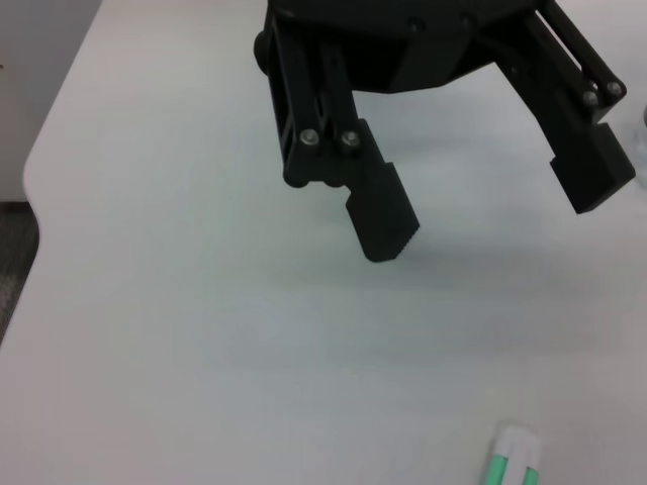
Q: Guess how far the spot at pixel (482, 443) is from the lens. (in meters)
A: It's about 0.212 metres away.
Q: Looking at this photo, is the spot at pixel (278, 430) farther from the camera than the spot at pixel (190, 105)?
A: No.
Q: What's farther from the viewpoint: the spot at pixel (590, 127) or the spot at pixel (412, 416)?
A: The spot at pixel (412, 416) sits farther back.
